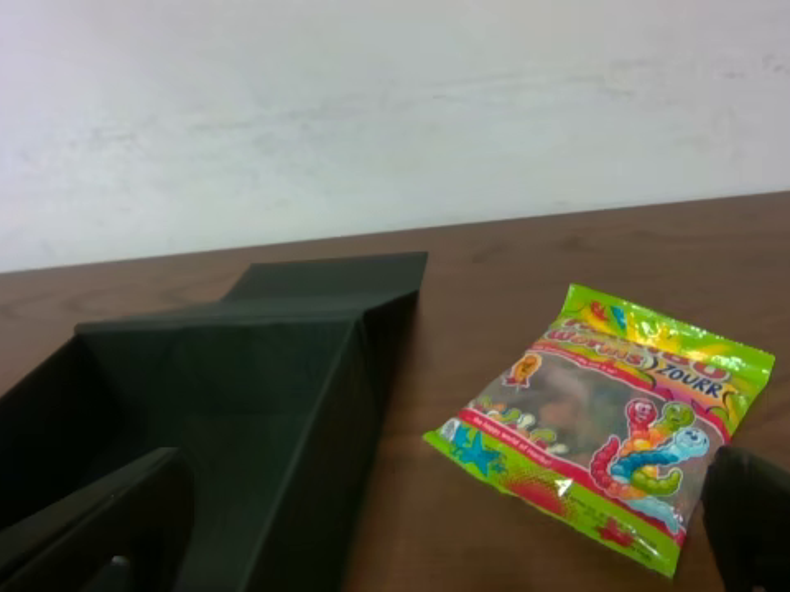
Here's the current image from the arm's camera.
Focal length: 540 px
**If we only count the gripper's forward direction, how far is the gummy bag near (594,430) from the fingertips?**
16.1 cm

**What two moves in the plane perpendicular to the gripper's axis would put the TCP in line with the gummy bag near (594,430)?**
Right by 8.2 cm, then down by 11.6 cm

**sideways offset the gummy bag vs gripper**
Right by 8.2 cm

